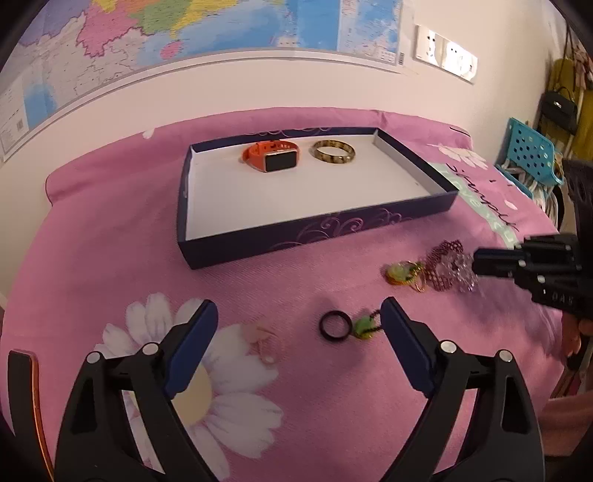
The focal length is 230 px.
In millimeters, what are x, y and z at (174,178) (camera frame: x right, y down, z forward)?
(-165, -80, 263)

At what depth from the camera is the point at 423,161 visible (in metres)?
0.27

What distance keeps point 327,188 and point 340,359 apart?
0.594 ft

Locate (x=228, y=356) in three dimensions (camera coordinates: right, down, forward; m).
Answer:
(-0.044, 0.073, 0.124)

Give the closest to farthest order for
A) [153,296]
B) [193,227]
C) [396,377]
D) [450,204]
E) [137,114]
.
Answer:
[396,377], [153,296], [193,227], [450,204], [137,114]

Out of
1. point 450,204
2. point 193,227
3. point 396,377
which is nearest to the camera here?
point 396,377

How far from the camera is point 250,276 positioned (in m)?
0.17

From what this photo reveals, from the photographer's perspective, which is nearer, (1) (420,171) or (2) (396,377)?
(2) (396,377)

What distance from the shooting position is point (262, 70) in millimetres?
296

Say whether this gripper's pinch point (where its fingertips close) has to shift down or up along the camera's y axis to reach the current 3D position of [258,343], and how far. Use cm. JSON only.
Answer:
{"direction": "down", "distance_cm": 3.2}

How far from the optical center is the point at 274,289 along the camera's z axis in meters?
0.16

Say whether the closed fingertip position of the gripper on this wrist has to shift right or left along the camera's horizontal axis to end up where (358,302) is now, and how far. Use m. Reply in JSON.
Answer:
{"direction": "right", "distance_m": 0.044}

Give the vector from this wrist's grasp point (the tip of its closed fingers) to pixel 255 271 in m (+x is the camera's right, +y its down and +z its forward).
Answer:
(-0.033, -0.010, 0.041)

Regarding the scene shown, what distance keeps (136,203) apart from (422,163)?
0.38m

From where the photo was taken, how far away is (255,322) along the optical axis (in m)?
0.14

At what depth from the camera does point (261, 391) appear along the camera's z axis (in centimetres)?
11.0

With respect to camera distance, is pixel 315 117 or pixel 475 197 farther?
pixel 315 117

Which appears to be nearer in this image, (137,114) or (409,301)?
(409,301)

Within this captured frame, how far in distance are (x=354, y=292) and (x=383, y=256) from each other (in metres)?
0.05

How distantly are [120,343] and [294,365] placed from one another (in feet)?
0.42

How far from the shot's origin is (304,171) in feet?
0.90

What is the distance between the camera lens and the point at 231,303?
0.494 ft

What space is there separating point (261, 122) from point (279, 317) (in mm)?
320

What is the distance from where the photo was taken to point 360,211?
18.3cm

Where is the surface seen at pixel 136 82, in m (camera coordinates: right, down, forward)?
(-0.263, -0.254, 0.230)

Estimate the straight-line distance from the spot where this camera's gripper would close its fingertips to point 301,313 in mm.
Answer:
25

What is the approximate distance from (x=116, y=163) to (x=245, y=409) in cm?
40.8
